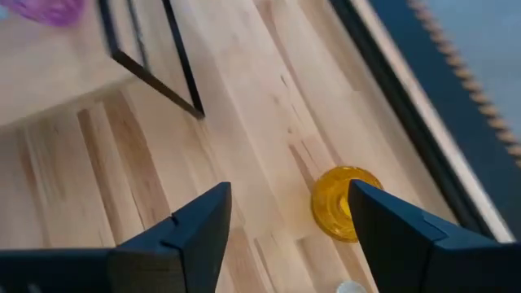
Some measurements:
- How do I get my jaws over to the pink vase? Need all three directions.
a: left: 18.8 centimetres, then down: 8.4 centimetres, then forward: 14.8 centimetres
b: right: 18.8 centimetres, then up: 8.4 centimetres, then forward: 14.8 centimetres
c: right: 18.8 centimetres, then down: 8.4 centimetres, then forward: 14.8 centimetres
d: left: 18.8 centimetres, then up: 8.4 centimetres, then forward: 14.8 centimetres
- d: left: 18.8 centimetres, then up: 8.4 centimetres, then forward: 14.8 centimetres
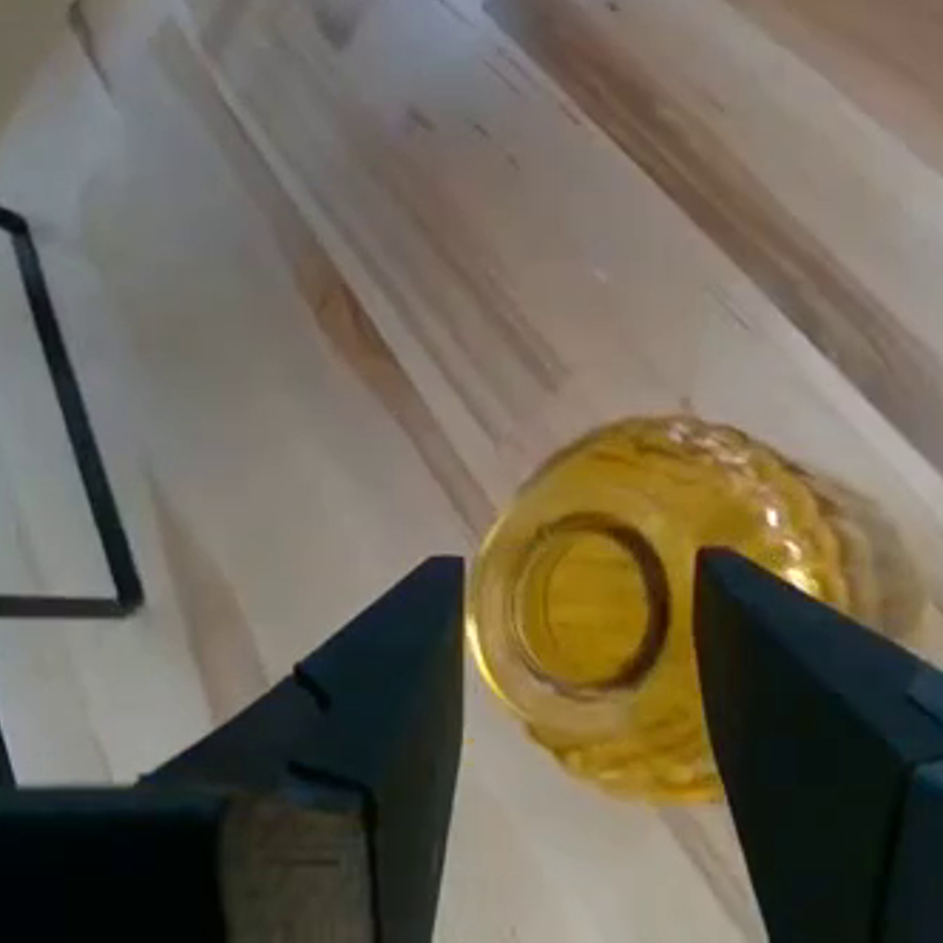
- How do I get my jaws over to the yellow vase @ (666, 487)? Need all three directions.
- Right: 1.4 centimetres, then up: 0.3 centimetres, then forward: 2.4 centimetres
